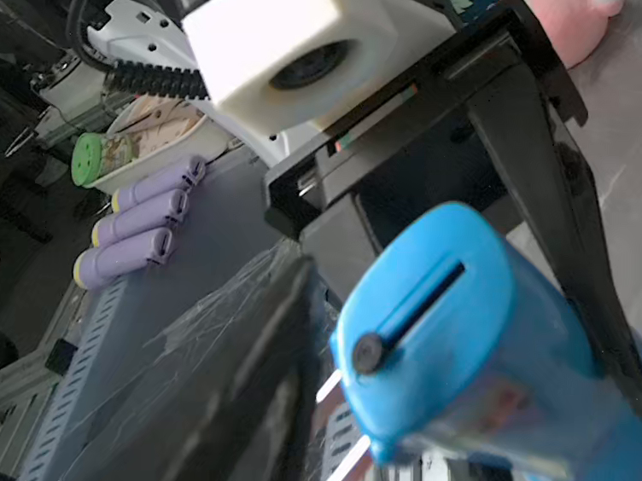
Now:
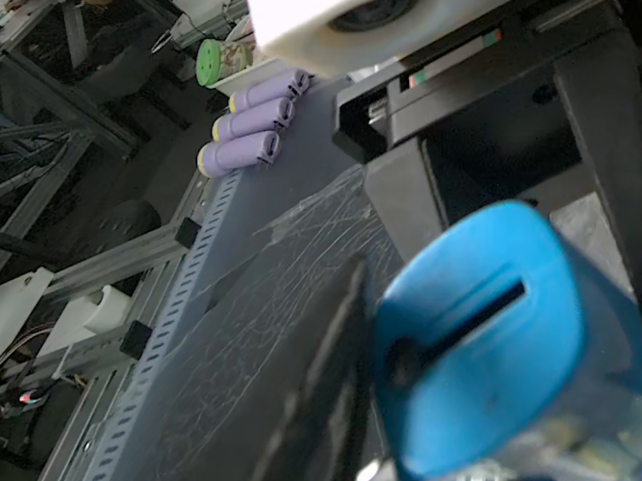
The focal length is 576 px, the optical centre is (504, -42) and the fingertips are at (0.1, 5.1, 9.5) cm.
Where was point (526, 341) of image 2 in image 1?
[468, 310]
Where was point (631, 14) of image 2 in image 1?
[528, 53]
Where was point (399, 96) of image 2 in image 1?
[327, 161]
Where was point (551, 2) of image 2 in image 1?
[459, 53]
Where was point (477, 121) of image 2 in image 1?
[405, 170]
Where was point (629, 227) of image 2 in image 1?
[548, 230]
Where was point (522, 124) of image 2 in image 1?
[443, 171]
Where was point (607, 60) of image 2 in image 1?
[513, 91]
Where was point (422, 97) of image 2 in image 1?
[349, 158]
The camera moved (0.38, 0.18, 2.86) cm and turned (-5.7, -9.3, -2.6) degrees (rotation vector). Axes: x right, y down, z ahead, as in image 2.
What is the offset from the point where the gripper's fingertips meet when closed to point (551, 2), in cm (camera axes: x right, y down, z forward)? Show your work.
Same point in image 1: (459, 53)
Lens distortion: small
Without the rotation = (459, 53) rotated by (5.7, 9.3, 2.6) degrees = (550, -5)
Shift in y = -5 - 2 = -7 px, too small to triangulate
Estimated depth: about 16.4 cm
Right of the camera = (x - centre x) * depth / focal length = (551 - 504) * 16.4 / 576 = 1.3 cm
Down from the camera = (y - centre y) * depth / focal length = (2 - (-42)) * 16.4 / 576 = 1.3 cm
Offset = (right, down, depth) - fingertips = (1.3, 1.3, 16.4) - (0.1, 5.1, 9.5) = (1.2, -3.8, 6.9) cm
Between the fingers? no
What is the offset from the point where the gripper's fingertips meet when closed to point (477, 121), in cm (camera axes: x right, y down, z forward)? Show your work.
Same point in image 1: (405, 170)
Lens distortion: small, but non-square pixels can throw off triangulation
Estimated depth: about 15.5 cm
Right of the camera: about -0.7 cm
Down from the camera: about 4.1 cm
Offset = (right, down, depth) - fingertips = (-0.7, 4.1, 15.5) - (0.1, 5.1, 9.5) = (-0.8, -1.0, 6.0) cm
Between the fingers? no
